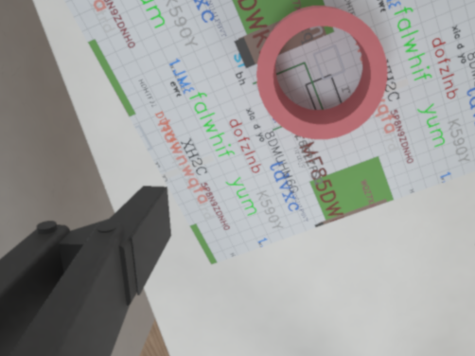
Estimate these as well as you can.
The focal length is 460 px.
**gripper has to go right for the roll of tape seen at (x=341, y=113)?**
yes

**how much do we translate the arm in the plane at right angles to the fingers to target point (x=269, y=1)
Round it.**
0.03 meters left, then 0.06 meters up

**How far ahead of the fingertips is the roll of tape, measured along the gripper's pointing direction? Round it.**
0.24 meters

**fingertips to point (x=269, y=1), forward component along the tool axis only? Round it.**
0.27 meters

